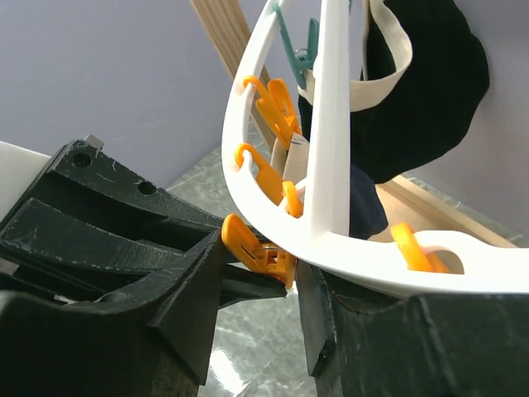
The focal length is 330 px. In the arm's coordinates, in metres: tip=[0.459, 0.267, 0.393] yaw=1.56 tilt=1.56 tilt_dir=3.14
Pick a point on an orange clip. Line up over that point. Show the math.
Orange clip: pixel (261, 258)
Going straight down, the gripper lands at: (259, 237)
Offset right in the picture ≈ 0.002 m
Offset up in the picture ≈ -0.012 m
Picture right, in the arm's axes = (cos(yaw), sin(yaw)) = (cos(1.56), sin(1.56)) = (0.011, 1.000)
Picture up, in the arm's axes = (-sin(yaw), cos(yaw)) = (-1.000, 0.011)
Move = offset right × picture right + offset up × picture up = 0.002 × (0.011, 1.000) + (-0.012) × (-1.000, 0.011) = (0.012, 0.002) m
Goal = tip + move = (0.459, 0.267) + (0.012, 0.002) = (0.471, 0.269) m
Length of the move = √(0.012² + 0.002²) = 0.012 m
Lined up before the move (within 0.02 m)? 0.012 < 0.02, so yes
